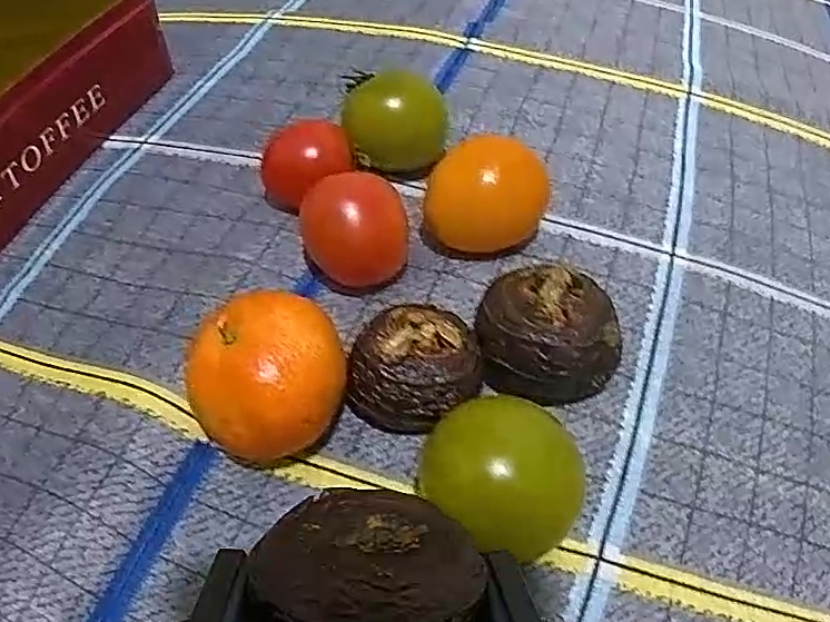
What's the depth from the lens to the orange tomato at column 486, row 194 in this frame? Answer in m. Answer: Approximately 0.188 m.
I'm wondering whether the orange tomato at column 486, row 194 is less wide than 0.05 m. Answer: Yes.
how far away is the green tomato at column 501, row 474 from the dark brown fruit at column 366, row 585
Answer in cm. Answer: Roughly 4.4 cm.
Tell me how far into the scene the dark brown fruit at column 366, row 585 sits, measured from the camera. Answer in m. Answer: Depth: 0.102 m.
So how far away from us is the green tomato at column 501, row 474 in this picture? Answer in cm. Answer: Roughly 13.4 cm.
